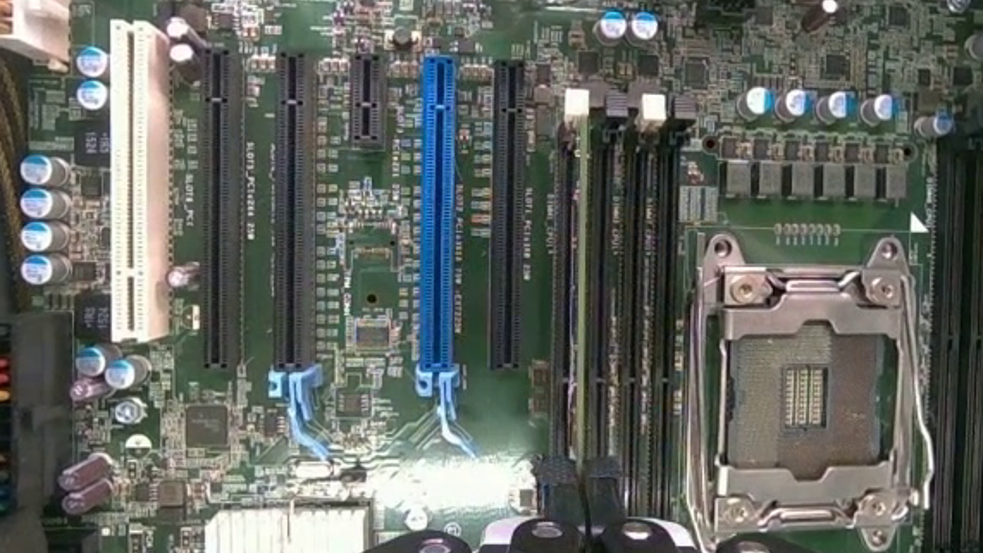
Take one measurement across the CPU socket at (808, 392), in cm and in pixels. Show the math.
Actual span ~ 8.3 cm
Opposite edges: (807, 525), (810, 265)
Apparent span = sqrt((810 - 807)**2 + (525 - 265)**2) = 260 px
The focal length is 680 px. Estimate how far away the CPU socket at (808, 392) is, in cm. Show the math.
Depth = focal length * actual span / apparent span = 680 * 8.3 / 260 = 21.7 cm
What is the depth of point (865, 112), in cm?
21.5
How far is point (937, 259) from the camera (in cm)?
22.1
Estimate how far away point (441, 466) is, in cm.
20.6
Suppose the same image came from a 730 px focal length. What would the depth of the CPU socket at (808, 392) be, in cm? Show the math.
Depth = focal length * actual span / apparent span = 730 * 8.3 / 260 = 23.3 cm
